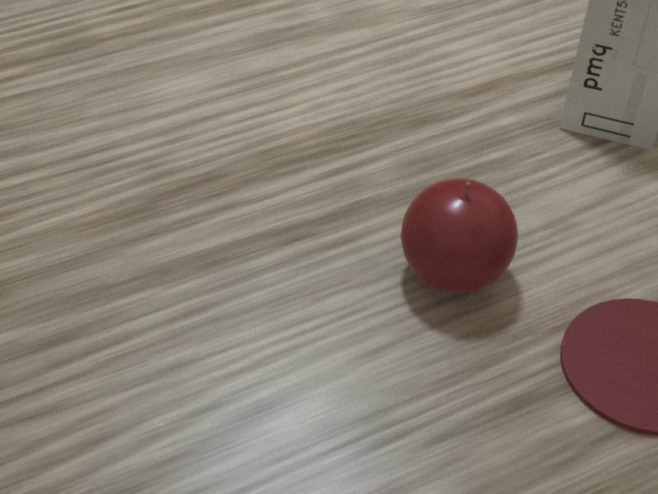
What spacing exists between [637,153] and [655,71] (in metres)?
0.067

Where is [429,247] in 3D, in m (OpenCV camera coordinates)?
(0.060, 0.000, 0.729)

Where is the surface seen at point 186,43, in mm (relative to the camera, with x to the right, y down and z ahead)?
(-109, -156, 940)

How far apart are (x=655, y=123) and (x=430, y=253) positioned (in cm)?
23.1

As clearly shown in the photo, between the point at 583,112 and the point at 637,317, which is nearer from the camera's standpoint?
the point at 637,317

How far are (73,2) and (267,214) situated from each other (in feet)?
0.934

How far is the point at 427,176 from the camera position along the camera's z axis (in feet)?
2.773

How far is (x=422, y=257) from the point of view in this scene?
0.735 m

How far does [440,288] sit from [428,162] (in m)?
0.135

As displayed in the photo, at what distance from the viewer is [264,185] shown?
83.0 cm

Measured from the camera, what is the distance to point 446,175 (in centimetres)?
84.7

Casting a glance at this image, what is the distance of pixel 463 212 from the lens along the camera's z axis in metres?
0.726

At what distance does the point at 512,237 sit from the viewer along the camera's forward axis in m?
0.738

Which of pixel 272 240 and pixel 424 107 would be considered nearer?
pixel 272 240

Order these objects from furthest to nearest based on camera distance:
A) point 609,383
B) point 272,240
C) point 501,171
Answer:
point 501,171, point 272,240, point 609,383

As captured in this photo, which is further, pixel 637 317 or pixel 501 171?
pixel 501 171

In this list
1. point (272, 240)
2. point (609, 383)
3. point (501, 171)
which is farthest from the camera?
point (501, 171)

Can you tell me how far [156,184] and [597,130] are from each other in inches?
12.40

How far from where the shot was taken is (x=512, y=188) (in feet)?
2.760

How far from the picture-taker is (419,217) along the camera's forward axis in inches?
28.97

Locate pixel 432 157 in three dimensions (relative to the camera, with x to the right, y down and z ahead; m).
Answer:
(0.072, -0.062, 0.860)

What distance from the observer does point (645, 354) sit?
0.735 m

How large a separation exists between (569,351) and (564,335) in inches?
0.49
